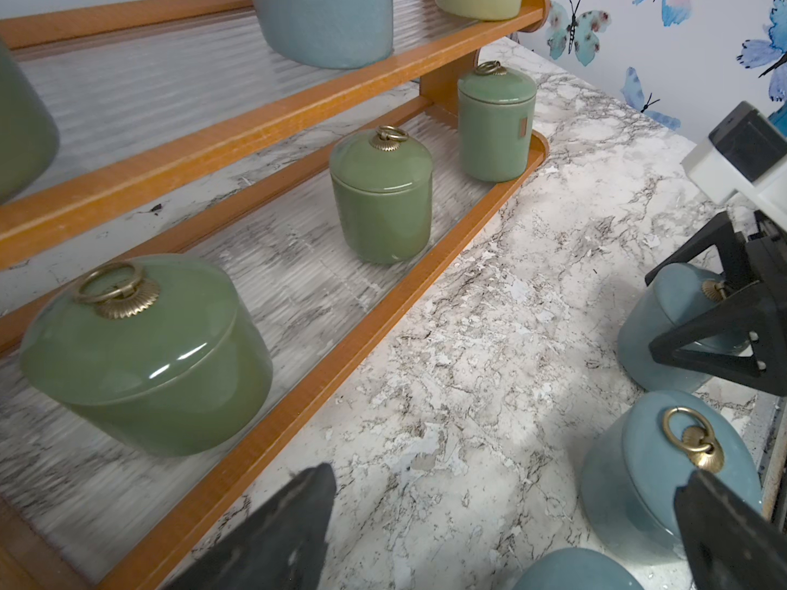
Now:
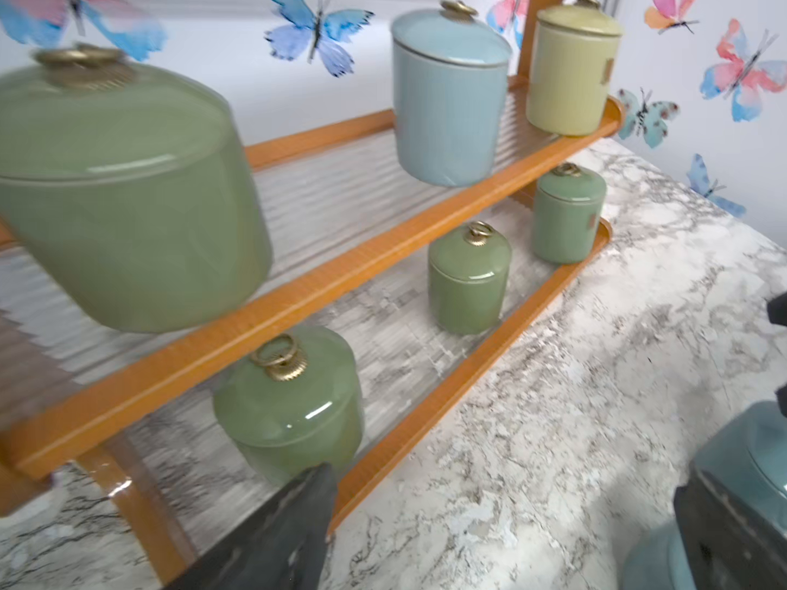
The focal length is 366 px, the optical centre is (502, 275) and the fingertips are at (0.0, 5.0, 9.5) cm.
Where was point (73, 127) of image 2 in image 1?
out of view
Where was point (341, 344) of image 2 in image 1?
[215, 275]
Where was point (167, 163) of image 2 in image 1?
out of view
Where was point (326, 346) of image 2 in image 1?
[191, 276]
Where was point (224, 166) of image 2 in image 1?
out of view
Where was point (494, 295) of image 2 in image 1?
[419, 216]
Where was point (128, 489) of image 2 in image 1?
out of view
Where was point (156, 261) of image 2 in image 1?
out of view
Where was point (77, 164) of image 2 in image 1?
out of view
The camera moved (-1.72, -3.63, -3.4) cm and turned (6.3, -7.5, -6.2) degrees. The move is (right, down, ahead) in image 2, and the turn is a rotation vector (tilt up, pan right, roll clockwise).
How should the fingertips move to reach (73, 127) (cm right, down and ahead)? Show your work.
Same point in image 1: out of view, so can't triangulate
Depth by eye ≈ 11.2 cm
Right of the camera ≈ -13.2 cm
Down from the camera ≈ -4.3 cm
From the fingertips = (right, down, depth) − fingertips = (-13.2, -4.3, 11.2) − (0.0, 5.0, 9.5) = (-13.2, -9.3, 1.7) cm
Between the fingers? no
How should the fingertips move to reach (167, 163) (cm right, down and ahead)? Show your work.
Same point in image 1: out of view, so can't triangulate
Depth by eye ≈ 12.3 cm
Right of the camera ≈ -11.3 cm
Down from the camera ≈ -3.5 cm
From the fingertips = (right, down, depth) − fingertips = (-11.3, -3.5, 12.3) − (0.0, 5.0, 9.5) = (-11.3, -8.5, 2.8) cm
Between the fingers? no
